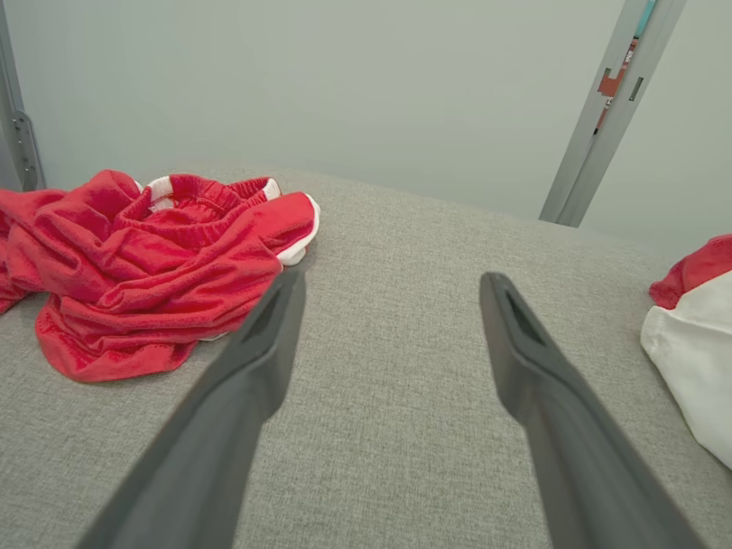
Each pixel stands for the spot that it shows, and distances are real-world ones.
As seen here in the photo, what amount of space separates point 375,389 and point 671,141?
70.1 centimetres

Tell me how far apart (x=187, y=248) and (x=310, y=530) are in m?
0.17

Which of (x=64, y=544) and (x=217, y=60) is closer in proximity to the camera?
(x=64, y=544)

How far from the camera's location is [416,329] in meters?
0.28

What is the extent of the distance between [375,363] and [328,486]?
7.3 centimetres

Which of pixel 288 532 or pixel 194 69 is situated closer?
pixel 288 532

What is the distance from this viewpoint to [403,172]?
0.76m

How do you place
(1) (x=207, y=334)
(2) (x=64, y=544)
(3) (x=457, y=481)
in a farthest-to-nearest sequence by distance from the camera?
(1) (x=207, y=334) > (3) (x=457, y=481) > (2) (x=64, y=544)

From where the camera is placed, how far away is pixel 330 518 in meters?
0.18

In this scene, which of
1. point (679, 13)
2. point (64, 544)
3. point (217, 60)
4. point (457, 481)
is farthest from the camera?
point (217, 60)

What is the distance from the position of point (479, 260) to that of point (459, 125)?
42.6 cm

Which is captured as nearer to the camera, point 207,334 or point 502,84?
point 207,334

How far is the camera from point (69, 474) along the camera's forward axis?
0.18 meters

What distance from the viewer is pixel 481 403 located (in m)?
0.24

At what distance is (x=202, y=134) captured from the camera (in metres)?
0.78

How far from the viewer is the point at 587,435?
0.210 feet

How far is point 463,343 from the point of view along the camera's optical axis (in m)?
0.27

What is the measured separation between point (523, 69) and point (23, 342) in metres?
0.68

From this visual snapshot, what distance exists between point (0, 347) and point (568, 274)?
15.13 inches

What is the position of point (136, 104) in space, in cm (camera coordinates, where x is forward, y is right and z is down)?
(76.2, -39.9, -29.8)

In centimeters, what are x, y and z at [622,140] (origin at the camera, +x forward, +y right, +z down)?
(68.0, 41.0, -21.5)

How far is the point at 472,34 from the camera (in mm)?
632

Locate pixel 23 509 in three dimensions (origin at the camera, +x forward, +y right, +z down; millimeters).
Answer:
(172, -134, 92)
